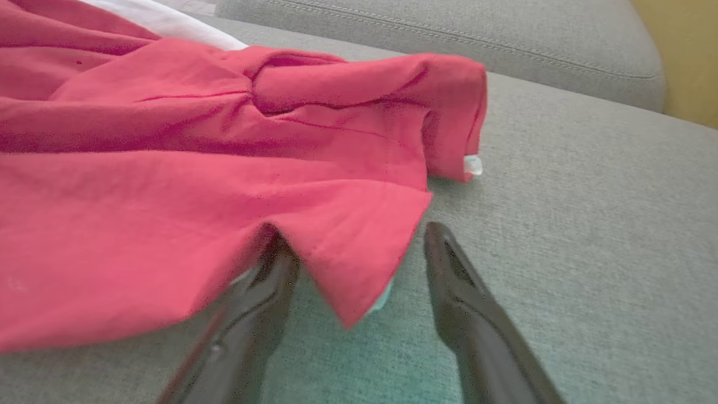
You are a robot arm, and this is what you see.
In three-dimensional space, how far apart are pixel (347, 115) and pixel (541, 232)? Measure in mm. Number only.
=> 105
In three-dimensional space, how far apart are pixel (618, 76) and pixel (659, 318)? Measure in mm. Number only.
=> 365
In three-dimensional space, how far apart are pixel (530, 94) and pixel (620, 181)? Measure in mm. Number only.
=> 97
